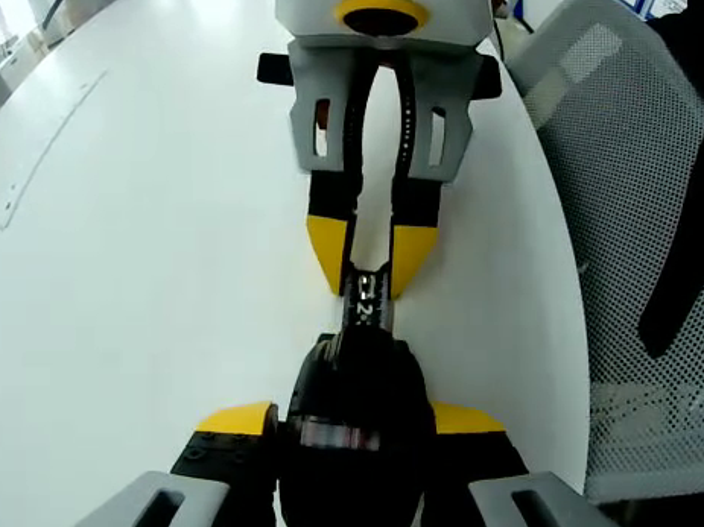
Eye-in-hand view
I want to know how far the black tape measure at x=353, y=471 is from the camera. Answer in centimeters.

Around 7.3cm.

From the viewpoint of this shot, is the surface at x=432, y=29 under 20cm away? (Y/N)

Y.

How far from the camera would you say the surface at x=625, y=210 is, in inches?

Around 7.6in.

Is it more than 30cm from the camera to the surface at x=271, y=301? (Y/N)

N.

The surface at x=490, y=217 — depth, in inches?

Around 8.3in.

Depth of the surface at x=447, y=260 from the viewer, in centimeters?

Around 19.9cm.

